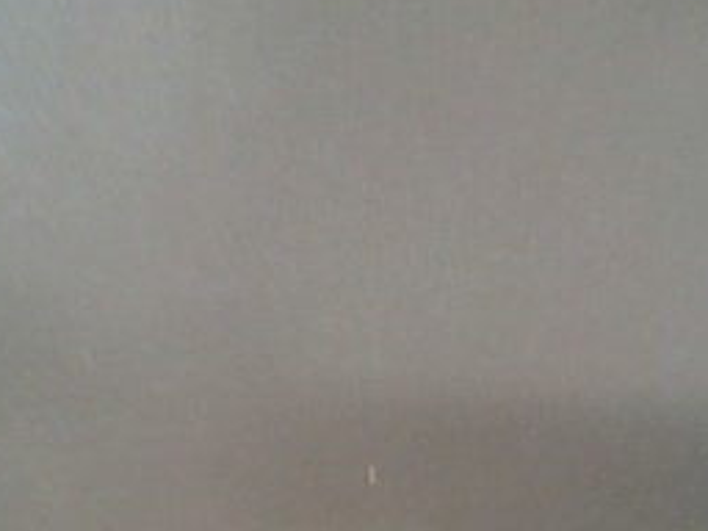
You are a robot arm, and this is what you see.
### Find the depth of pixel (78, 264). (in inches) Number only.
8.4

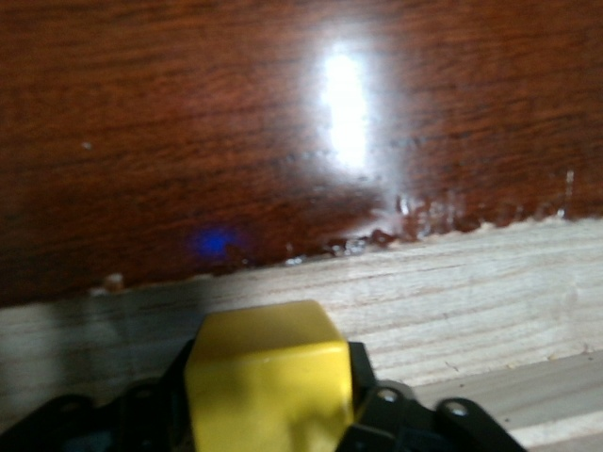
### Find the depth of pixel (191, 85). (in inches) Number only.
2.5

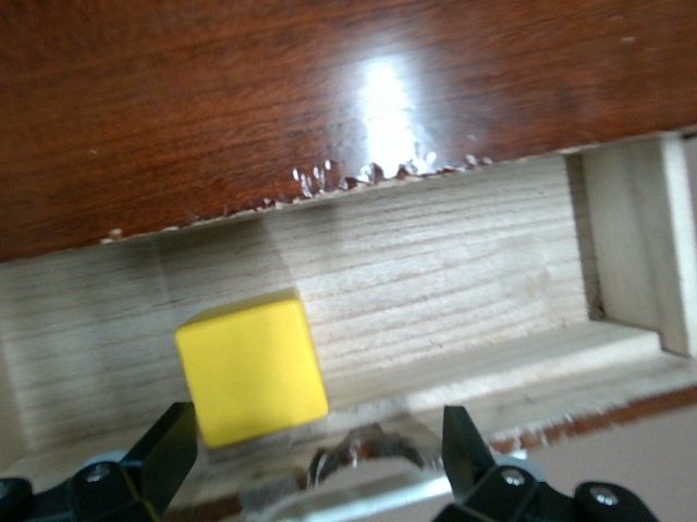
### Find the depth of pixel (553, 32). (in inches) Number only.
5.2

